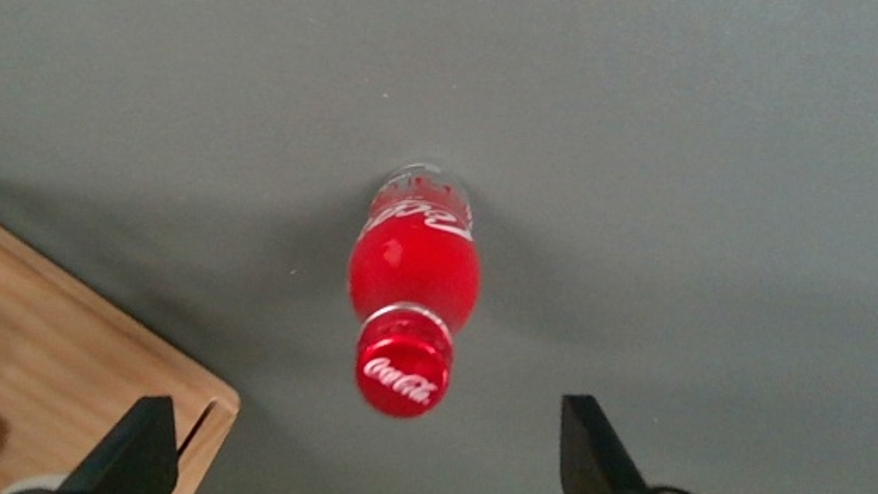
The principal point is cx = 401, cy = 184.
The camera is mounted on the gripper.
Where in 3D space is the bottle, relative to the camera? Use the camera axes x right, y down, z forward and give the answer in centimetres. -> (0.5, 3.0, 22.9)
